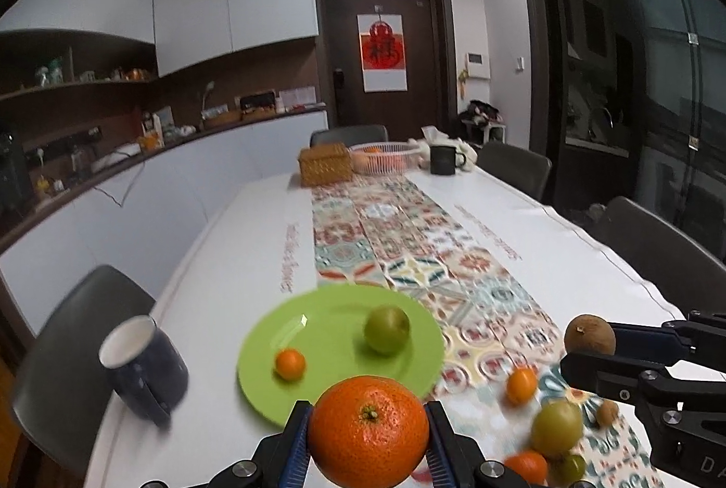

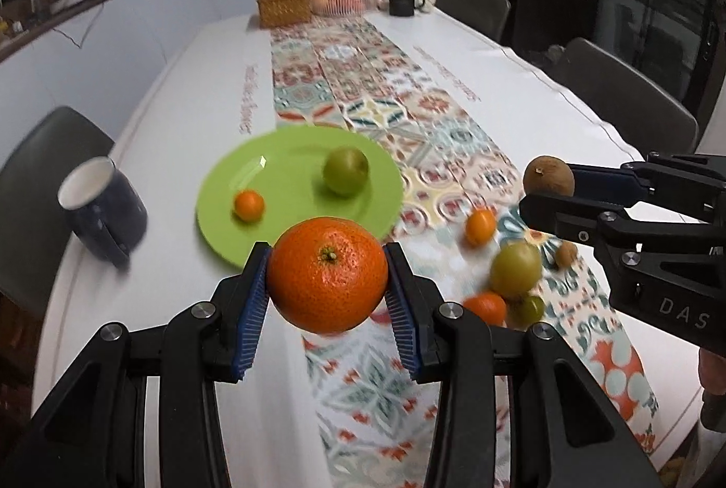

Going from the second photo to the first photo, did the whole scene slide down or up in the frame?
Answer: down
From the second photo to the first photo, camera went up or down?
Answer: up
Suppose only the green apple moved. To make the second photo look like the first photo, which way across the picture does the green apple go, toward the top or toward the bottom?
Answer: toward the bottom
